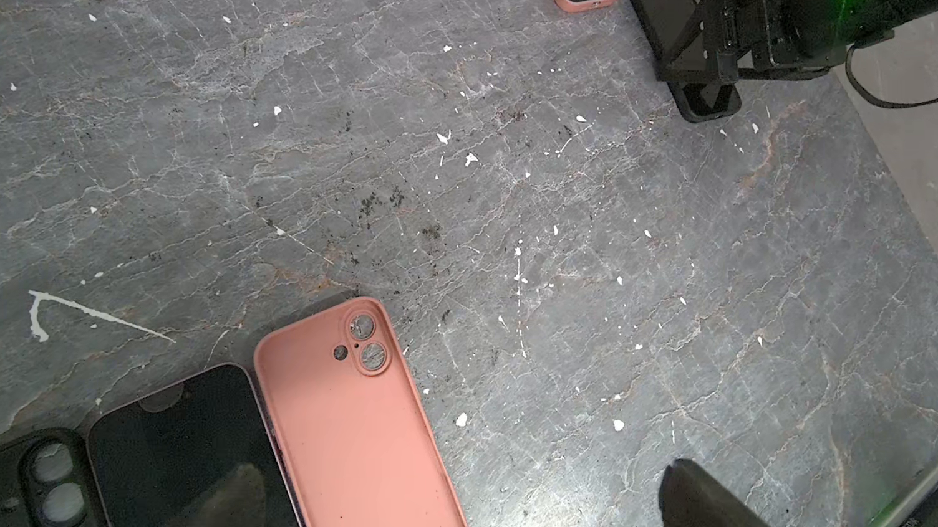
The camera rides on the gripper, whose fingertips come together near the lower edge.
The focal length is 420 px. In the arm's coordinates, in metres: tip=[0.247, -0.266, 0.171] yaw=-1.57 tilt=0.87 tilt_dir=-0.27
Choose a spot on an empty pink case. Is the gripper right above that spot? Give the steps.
Empty pink case: pixel (367, 470)
Where the gripper would land: (379, 453)
Offset right in the picture ≈ -0.006 m
Offset up in the picture ≈ -0.007 m
Picture right, in the arm's axes = (cos(yaw), sin(yaw)) = (cos(-1.57), sin(-1.57)) = (0.001, -1.000)
Picture up, in the arm's axes = (-sin(yaw), cos(yaw)) = (1.000, 0.001)
Move = offset right × picture right + offset up × picture up = -0.006 × (0.001, -1.000) + (-0.007) × (1.000, 0.001) = (-0.007, 0.006) m
Goal = tip + move = (0.247, -0.266) + (-0.007, 0.006) = (0.240, -0.260) m
Distance to move = √((-0.007)² + 0.006²) = 0.009 m
Lined up (within 0.02 m)? 0.009 < 0.02, so yes
